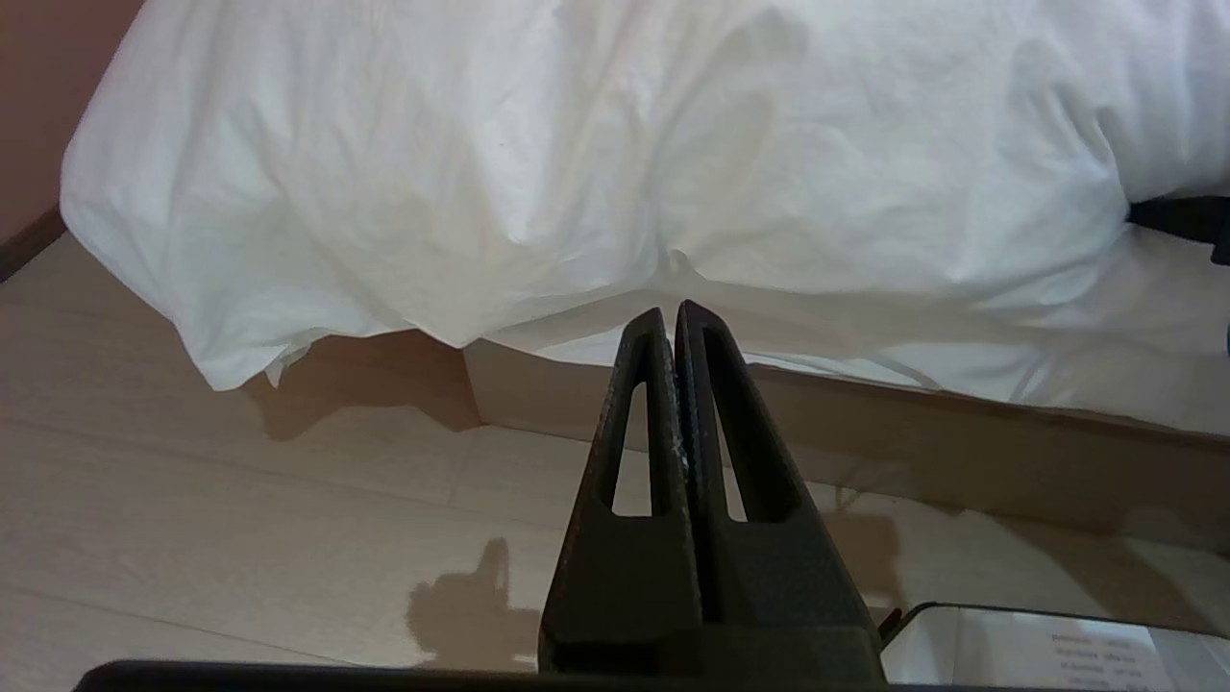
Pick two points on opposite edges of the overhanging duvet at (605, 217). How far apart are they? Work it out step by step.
True size ≈ 74.1 cm
Edges: (65, 217), (1125, 217)
Size in pixels = 1125 - 65 = 1060 px
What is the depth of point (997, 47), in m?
0.344
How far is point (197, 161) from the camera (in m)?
0.432
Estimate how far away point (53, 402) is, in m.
0.864
